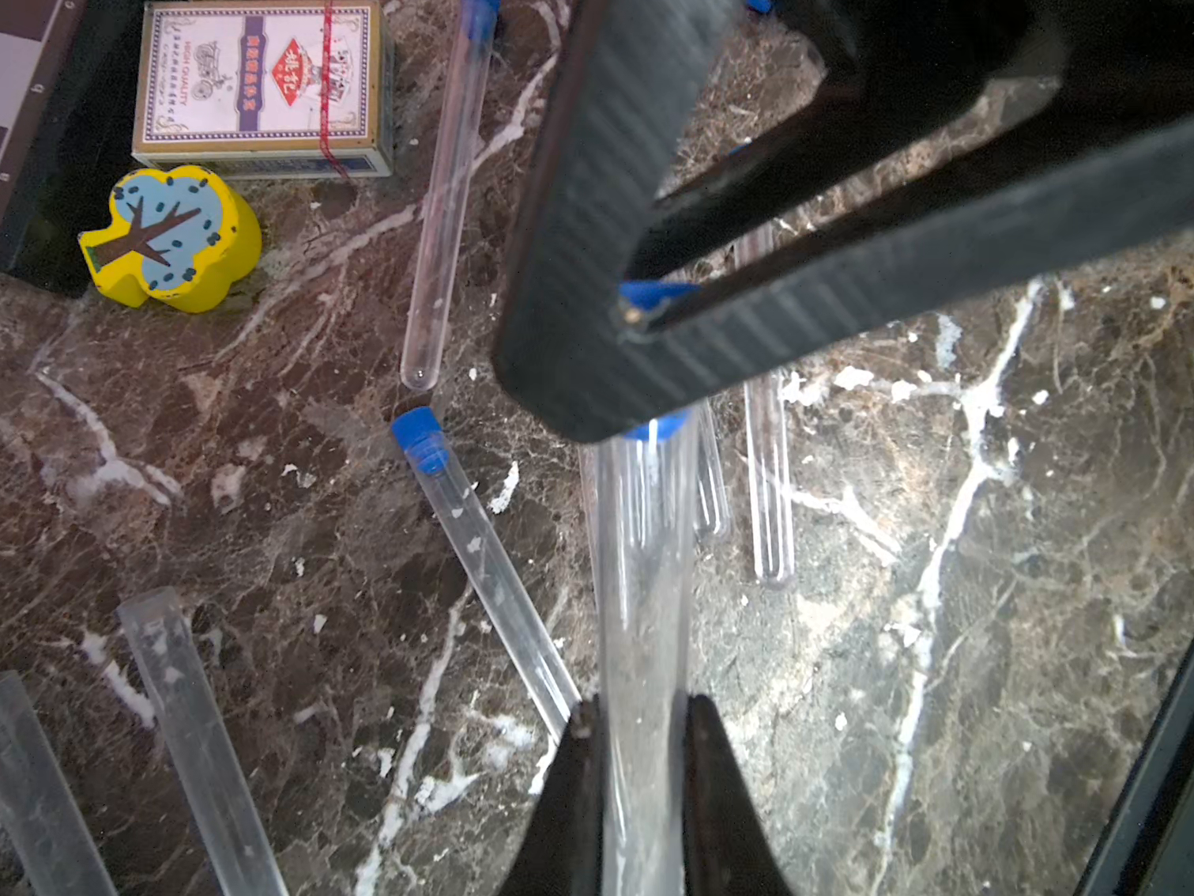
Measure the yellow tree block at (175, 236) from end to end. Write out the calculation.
Real size ≈ 5.6 cm
Endpoints: (119, 301), (223, 182)
Size in pixels = √((223 - 119)² + (301 - 182)²) = 158 px
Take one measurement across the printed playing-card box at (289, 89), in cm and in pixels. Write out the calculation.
Real size ≈ 9.1 cm
Endpoints: (138, 91), (390, 88)
Size in pixels = √((390 - 138)² + (91 - 88)²) = 252 px
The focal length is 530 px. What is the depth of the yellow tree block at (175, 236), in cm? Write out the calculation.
Depth = focal length × real size / size in pixels = 530 × 5.6 / 158 = 18.8 cm
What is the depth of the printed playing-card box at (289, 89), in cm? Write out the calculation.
Depth = focal length × real size / size in pixels = 530 × 9.1 / 252 = 19.1 cm
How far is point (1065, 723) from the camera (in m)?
0.20
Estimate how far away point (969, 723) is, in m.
0.20
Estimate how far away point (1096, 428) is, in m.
0.21
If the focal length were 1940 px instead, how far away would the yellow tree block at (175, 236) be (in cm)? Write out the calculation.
Depth = focal length × real size / size in pixels = 1940 × 5.6 / 158 = 68.8 cm
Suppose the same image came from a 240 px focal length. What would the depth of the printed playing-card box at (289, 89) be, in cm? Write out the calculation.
Depth = focal length × real size / size in pixels = 240 × 9.1 / 252 = 8.7 cm
